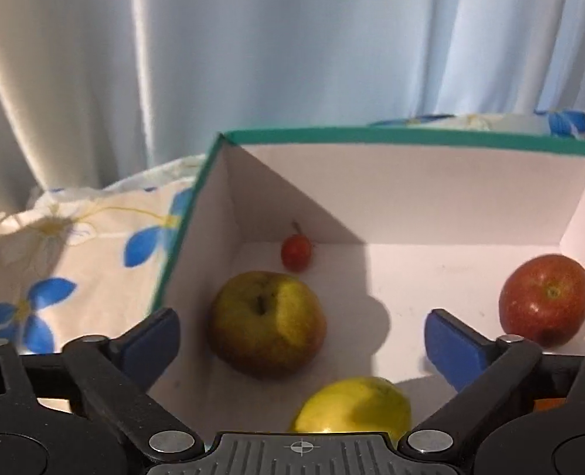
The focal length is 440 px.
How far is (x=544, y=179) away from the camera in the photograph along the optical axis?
0.28 meters

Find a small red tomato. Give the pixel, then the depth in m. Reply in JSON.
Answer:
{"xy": [296, 251], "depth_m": 0.323}

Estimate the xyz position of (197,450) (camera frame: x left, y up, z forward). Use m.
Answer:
(0.015, -0.034, 0.063)

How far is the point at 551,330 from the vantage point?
237 millimetres

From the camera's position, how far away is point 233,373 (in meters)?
0.27

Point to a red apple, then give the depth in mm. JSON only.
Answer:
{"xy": [546, 300], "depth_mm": 241}

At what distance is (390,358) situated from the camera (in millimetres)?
272

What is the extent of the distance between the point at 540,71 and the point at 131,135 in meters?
0.49

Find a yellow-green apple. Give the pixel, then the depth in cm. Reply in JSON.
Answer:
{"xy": [267, 323], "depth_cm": 23.4}

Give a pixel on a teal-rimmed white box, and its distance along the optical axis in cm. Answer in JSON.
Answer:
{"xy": [417, 139], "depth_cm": 27.4}

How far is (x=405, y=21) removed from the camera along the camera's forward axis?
1.336 feet

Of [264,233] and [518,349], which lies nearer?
[518,349]

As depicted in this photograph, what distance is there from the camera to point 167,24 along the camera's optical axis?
0.34 m

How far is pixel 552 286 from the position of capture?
242 millimetres

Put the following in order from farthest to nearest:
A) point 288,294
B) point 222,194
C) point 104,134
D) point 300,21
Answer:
point 104,134 → point 300,21 → point 222,194 → point 288,294

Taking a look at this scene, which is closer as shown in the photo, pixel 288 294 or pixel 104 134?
pixel 288 294

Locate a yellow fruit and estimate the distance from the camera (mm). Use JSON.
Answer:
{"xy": [352, 405], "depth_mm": 195}

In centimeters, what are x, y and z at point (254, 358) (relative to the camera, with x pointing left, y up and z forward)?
(2.1, -6.6, 23.2)

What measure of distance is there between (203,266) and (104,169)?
25.8 centimetres

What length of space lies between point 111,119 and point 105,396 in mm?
401

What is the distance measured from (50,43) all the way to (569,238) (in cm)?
48.2

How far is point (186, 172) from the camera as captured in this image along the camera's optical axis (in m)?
0.43
